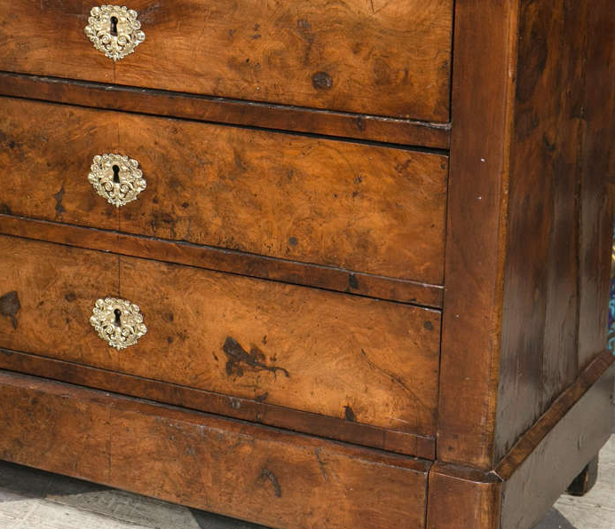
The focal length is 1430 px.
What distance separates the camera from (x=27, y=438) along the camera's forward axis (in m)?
2.03

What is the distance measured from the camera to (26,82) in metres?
1.90

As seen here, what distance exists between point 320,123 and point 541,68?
0.88ft

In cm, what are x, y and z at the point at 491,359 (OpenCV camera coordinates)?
(22, 11, 172)

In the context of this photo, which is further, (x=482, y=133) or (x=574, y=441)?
(x=574, y=441)

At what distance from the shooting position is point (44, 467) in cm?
204

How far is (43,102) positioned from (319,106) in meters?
0.40

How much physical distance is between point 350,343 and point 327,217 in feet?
0.52

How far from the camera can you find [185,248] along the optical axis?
1861 mm

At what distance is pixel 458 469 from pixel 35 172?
684 millimetres

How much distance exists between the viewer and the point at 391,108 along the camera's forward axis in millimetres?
1698

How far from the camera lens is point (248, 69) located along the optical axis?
1756mm

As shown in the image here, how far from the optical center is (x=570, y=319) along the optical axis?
6.49 ft

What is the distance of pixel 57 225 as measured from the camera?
1940mm

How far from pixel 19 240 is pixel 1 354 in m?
0.18

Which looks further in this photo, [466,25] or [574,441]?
[574,441]

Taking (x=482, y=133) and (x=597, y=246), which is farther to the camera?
(x=597, y=246)

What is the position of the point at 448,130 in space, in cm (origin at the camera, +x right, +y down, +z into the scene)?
(16, -16, 167)

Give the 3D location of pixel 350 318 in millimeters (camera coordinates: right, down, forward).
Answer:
(52, 66, 1788)

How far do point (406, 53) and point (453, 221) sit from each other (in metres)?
0.20

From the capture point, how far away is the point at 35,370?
6.62ft
